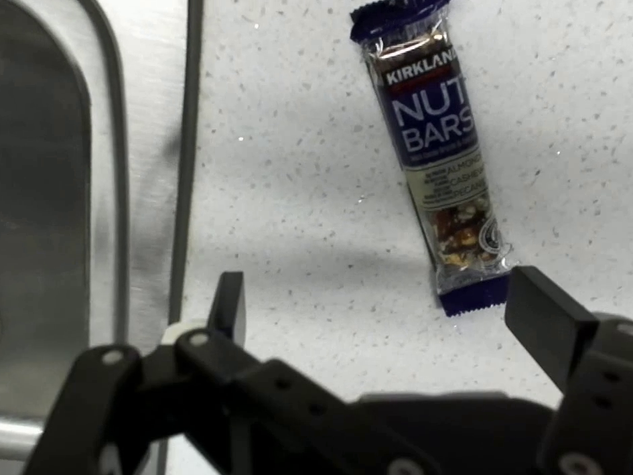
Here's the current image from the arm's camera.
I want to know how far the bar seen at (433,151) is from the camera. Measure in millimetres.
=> 218 millimetres.
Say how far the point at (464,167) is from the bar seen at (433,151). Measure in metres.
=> 0.016 metres.
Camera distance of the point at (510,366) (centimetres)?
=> 30.0 centimetres.
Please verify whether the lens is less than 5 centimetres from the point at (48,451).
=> No.
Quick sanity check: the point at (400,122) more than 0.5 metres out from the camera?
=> No.
